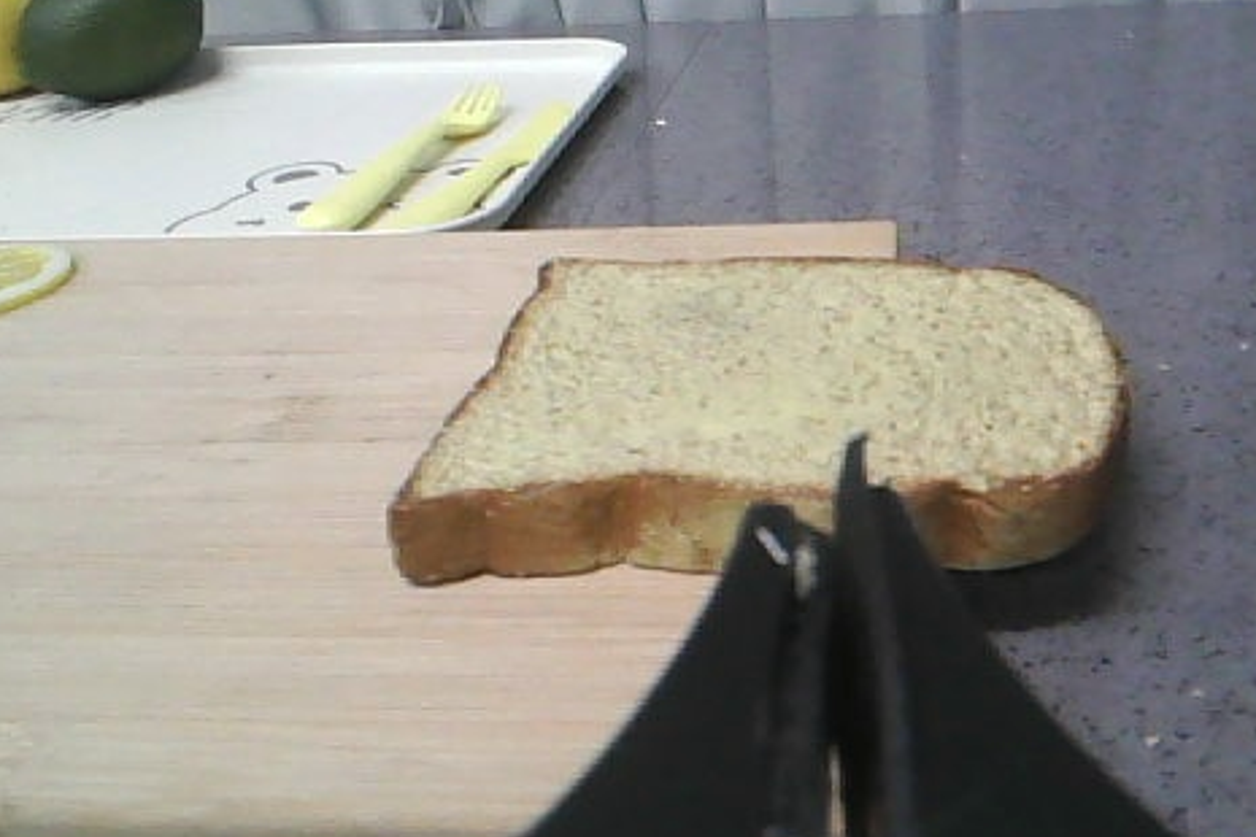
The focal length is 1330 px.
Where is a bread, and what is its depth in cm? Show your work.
Position in the image: (657, 395)
Opposite edges: (446, 422), (1124, 405)
Apparent span = √((1124 − 446)² + (422 − 405)²) = 678 px
Real span ≈ 13.9 cm
Distance = focal length × real span ÷ apparent span = 1330 × 13.9 ÷ 678 = 27.3 cm
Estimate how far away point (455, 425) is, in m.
0.274
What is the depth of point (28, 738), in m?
0.222
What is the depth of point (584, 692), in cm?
22.5
